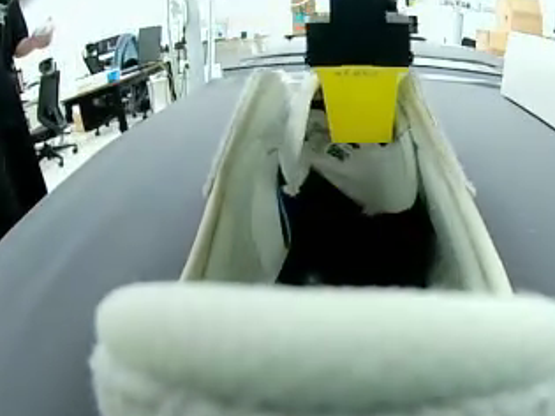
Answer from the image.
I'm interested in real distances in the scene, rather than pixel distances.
The vector from pixel column 62, row 381 to pixel column 76, row 126 has a length of 517.1cm.
The vector from pixel column 59, row 401 to pixel column 39, row 245 has a length of 18.6cm.
The vector from pixel column 173, row 182 to pixel column 538, row 406 has a length of 34.4cm.
As far as I can tell, pixel column 59, row 401 is 14.4cm from the camera.
The image puts pixel column 497, row 205 at a depth of 25.5cm.
